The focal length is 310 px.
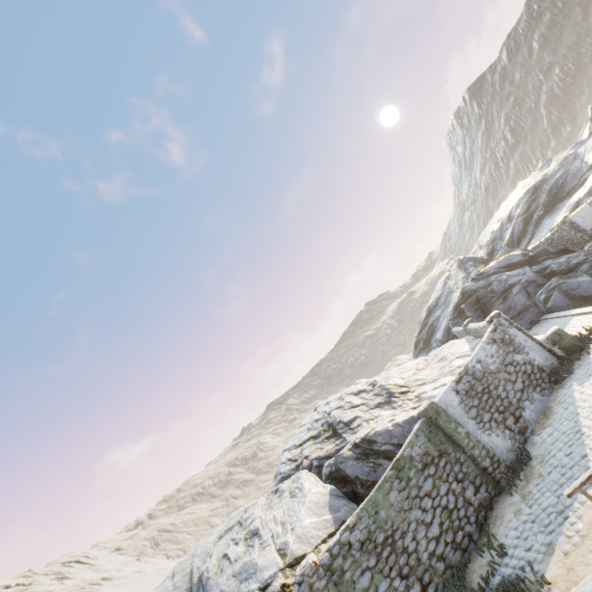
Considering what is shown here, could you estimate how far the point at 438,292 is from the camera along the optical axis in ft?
107

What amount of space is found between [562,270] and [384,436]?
1641 cm

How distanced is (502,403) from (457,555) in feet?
17.6

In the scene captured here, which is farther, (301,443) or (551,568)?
(301,443)

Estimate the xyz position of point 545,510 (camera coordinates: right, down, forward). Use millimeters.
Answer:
(6397, 5503, 7934)

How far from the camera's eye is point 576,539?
6.66 m

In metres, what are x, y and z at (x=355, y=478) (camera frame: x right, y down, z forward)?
(2.41, 7.41, 12.50)

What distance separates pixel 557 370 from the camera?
497 inches

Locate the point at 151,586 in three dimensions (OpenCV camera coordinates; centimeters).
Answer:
(-1484, 2997, 3163)

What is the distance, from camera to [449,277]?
3202cm

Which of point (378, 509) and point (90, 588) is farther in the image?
point (90, 588)

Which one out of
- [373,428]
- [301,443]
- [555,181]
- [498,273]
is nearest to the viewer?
[373,428]

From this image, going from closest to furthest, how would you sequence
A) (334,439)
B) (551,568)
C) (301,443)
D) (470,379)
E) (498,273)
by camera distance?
(551,568) → (470,379) → (334,439) → (301,443) → (498,273)

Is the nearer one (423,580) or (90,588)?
(423,580)

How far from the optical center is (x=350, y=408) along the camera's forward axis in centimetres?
2033

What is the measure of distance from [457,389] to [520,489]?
11.1 ft

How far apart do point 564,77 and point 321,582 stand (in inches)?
4557

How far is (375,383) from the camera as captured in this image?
21732 mm

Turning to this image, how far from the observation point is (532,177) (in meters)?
32.1

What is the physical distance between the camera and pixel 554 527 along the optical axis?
24.0ft

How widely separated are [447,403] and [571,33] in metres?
115

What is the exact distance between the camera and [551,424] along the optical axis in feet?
34.3

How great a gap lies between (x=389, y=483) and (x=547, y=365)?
8.48m
